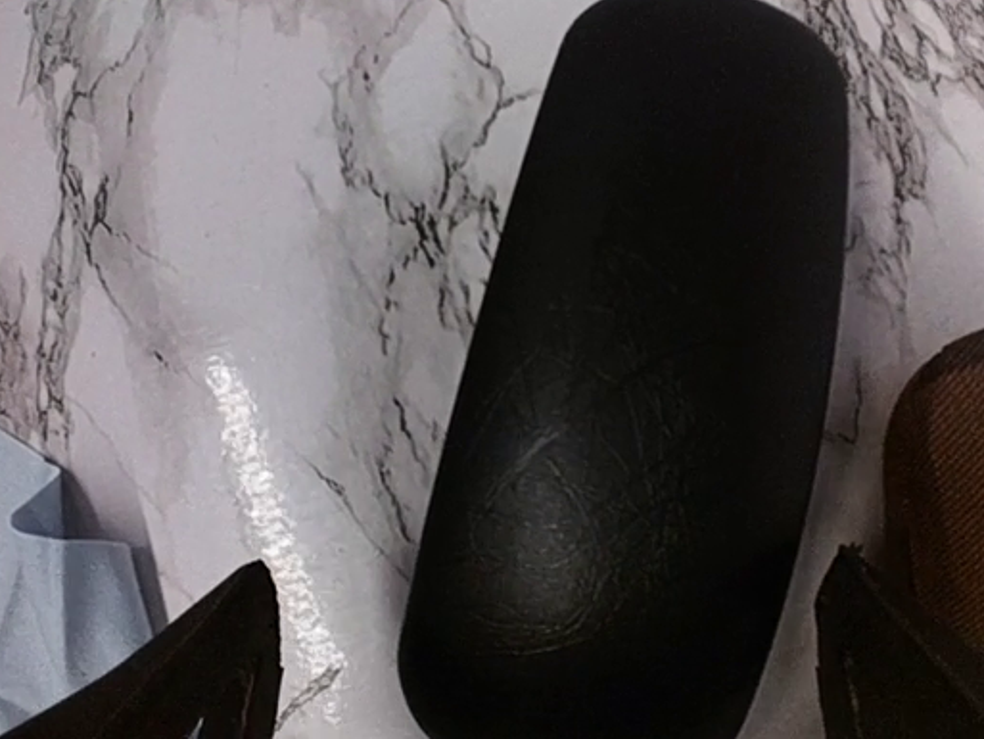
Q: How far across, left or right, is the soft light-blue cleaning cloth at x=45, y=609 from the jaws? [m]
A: 0.106 meters to the left
